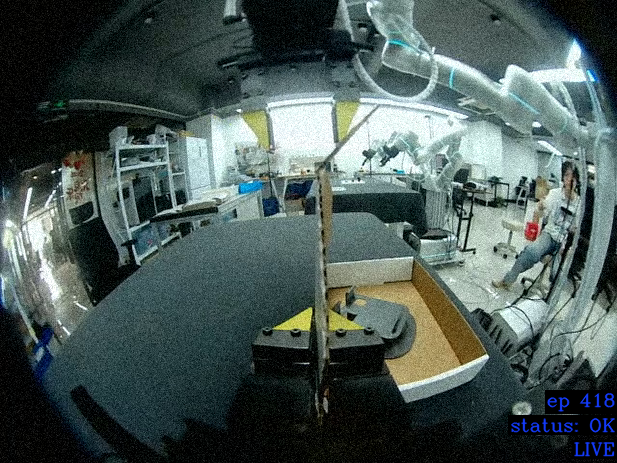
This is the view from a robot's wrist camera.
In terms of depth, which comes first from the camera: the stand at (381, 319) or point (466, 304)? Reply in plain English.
Pretty sure it's the stand at (381, 319).
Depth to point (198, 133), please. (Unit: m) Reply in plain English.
I'd say 3.59 meters.
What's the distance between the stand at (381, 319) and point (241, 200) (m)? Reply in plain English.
roughly 1.70 meters
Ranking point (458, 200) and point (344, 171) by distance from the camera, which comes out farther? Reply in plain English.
Point (344, 171), by depth.
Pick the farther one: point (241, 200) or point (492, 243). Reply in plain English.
Point (492, 243) is further away.
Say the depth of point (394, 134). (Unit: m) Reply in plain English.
Its depth is about 1.92 meters.
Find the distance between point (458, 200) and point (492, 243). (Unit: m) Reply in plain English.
I get 0.81 meters.
